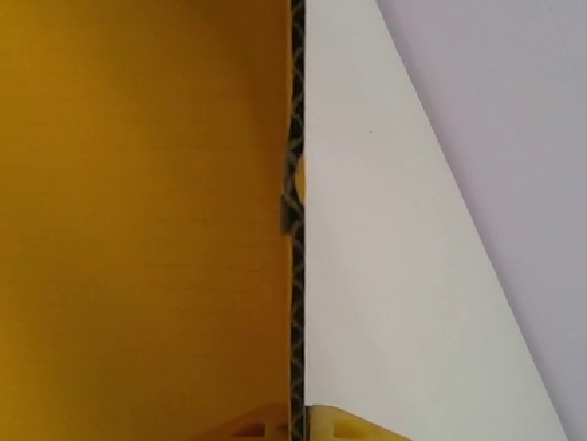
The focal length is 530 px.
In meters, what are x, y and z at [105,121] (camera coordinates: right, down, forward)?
(-0.044, -0.023, 0.124)

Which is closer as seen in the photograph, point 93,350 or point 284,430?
point 284,430

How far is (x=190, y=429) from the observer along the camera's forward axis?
12.6cm

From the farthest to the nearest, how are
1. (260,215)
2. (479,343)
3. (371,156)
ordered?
(479,343)
(371,156)
(260,215)

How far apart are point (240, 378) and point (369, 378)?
20.4 cm

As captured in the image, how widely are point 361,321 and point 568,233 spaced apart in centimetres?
24.8

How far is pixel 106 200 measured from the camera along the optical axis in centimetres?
12.6

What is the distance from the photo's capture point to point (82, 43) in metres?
0.123

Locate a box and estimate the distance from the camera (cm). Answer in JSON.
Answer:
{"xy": [71, 186], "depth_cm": 12.7}

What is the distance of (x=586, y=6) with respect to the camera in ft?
1.279

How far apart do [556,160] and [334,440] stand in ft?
1.408

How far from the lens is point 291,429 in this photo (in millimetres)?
74

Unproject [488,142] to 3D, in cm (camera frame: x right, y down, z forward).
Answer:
(17.3, -6.9, 46.4)

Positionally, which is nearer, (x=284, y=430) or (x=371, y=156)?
(x=284, y=430)

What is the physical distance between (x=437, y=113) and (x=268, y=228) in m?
0.400

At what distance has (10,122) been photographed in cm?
12.8

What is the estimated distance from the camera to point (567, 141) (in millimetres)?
428

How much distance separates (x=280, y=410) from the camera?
0.086 meters
